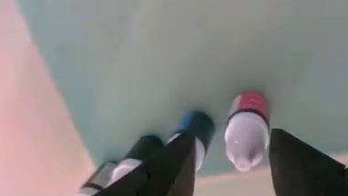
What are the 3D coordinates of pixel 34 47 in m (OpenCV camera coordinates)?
(-0.074, -0.027, 0.167)

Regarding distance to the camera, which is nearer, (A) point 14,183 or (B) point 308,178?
(B) point 308,178

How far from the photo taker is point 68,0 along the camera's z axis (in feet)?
0.49

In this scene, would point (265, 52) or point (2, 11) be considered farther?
point (2, 11)

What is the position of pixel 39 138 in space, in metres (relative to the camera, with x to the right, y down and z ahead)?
(-0.082, 0.025, 0.190)

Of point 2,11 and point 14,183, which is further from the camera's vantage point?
point 14,183

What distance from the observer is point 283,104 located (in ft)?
0.45

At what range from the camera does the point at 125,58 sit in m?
0.15

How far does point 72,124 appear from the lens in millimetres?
178

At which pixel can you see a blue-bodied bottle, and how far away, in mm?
[201, 124], 146 mm

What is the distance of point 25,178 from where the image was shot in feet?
0.68

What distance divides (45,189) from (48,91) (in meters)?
0.07

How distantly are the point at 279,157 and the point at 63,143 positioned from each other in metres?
0.14

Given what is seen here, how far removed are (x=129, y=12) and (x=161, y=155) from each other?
0.09 m

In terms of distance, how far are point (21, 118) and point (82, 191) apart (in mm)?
64

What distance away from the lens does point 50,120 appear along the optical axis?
0.598 feet

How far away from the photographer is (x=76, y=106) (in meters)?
0.17

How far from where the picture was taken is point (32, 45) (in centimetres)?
16.7

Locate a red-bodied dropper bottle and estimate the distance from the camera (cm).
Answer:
(247, 129), 11.3 cm
